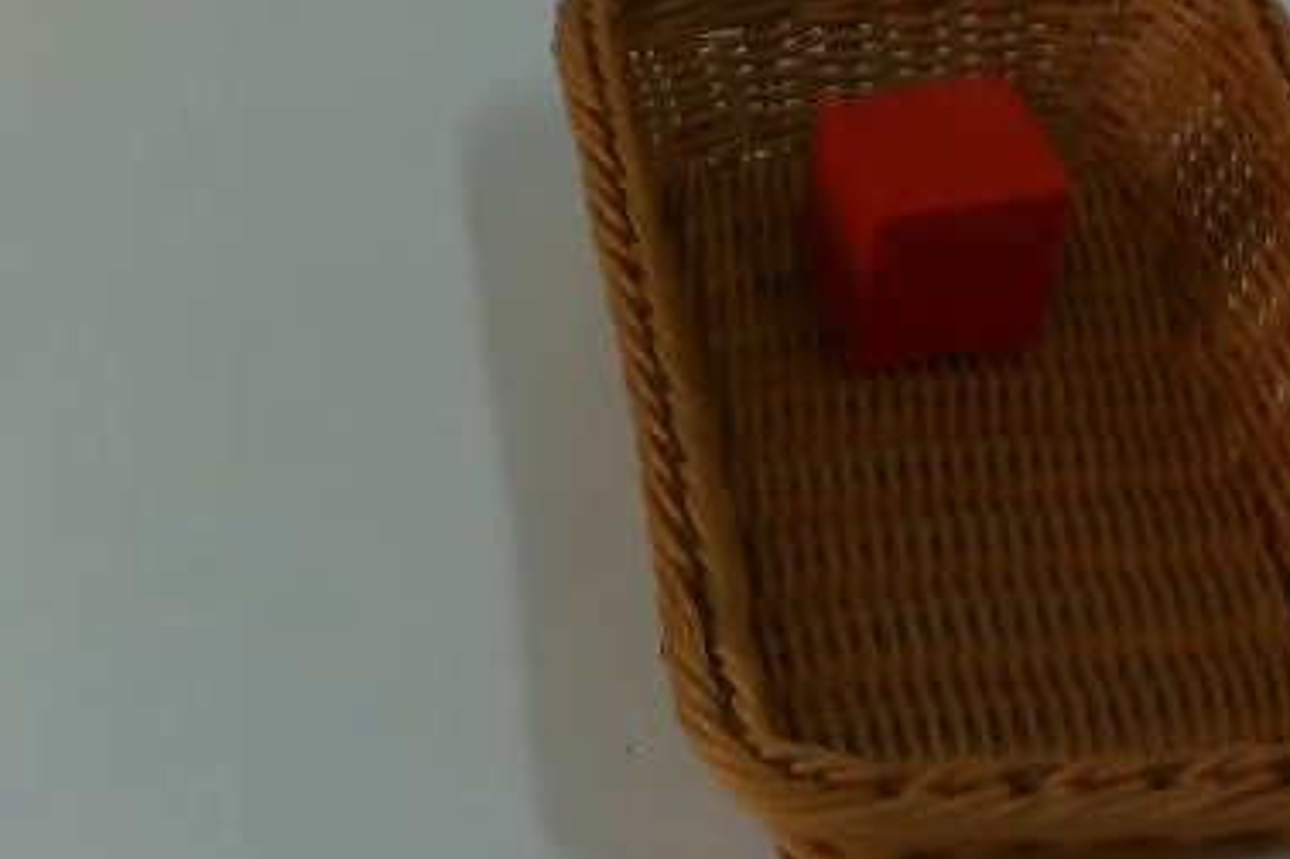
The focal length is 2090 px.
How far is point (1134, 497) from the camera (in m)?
0.503
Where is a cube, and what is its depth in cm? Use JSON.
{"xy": [946, 217], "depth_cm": 49.4}
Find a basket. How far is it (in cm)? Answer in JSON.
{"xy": [655, 436], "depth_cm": 45.2}
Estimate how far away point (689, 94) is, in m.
0.579
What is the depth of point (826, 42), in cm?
57.6
